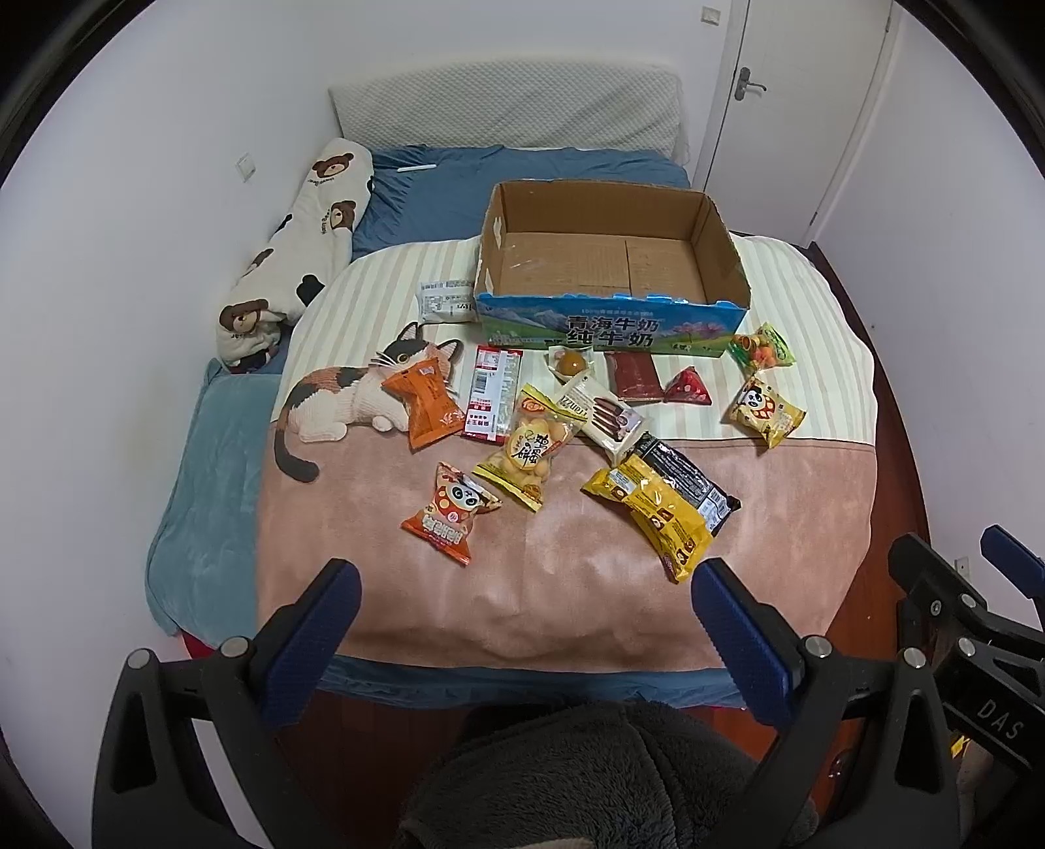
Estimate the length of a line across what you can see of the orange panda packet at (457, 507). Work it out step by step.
True size ≈ 9.1 cm
Endpoints: (433, 546), (474, 480)
Size in pixels = sqrt((474 - 433)^2 + (546 - 480)^2) = 78 px
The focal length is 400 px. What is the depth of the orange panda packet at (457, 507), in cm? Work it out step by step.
Distance from the camera = focal length * true size / size in pixels = 400 * 9.1 / 78 = 46.7 cm
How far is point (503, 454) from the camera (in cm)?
47.6
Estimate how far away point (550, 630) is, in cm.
43.2
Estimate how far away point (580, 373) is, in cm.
51.1
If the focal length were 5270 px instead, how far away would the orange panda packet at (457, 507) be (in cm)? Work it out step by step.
Distance from the camera = focal length * true size / size in pixels = 5270 * 9.1 / 78 = 614.8 cm
